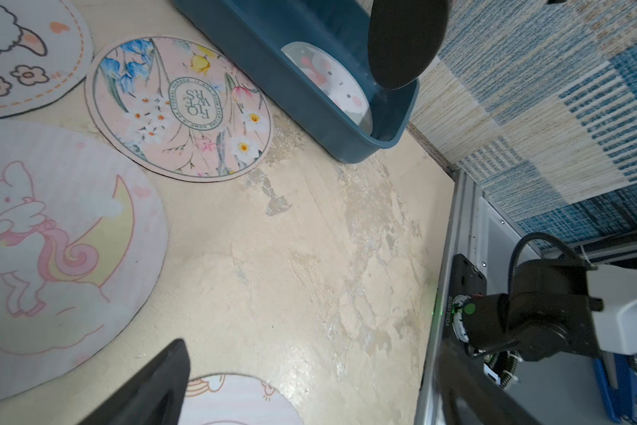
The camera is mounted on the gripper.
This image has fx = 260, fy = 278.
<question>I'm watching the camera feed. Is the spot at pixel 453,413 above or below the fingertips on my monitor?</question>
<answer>Below</answer>
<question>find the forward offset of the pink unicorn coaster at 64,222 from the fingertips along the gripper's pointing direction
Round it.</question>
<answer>Roughly 4in</answer>
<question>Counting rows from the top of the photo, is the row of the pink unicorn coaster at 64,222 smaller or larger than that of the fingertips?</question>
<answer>Smaller</answer>
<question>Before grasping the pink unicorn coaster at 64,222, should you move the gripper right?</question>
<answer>Nope</answer>
